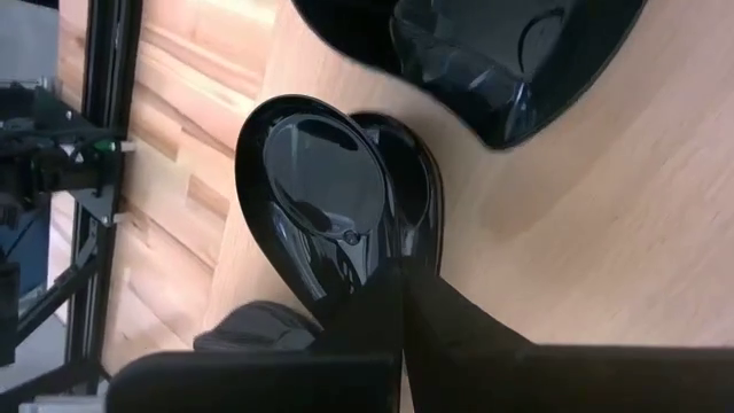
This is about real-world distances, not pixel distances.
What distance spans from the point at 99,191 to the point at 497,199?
54.1cm

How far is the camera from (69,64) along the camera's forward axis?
1.670ft

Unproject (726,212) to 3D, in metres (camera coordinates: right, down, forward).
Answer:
(0.098, 0.001, 0.100)

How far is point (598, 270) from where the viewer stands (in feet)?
0.383

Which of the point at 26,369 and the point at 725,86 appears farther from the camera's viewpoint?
the point at 26,369

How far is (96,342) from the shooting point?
2.003 feet

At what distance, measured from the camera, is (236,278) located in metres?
0.192

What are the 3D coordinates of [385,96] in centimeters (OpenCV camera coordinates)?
(0.8, -4.3, 14.1)

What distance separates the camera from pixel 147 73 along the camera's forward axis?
1.441 feet

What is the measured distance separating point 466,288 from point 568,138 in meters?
0.062

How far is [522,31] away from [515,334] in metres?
0.096

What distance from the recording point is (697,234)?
0.339 ft

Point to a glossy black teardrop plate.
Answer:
(306, 188)

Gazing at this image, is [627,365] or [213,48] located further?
[213,48]

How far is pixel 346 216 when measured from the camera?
13.3cm

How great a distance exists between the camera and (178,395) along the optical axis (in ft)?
0.116

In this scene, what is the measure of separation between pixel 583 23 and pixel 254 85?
315 mm

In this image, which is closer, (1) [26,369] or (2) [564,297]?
(2) [564,297]
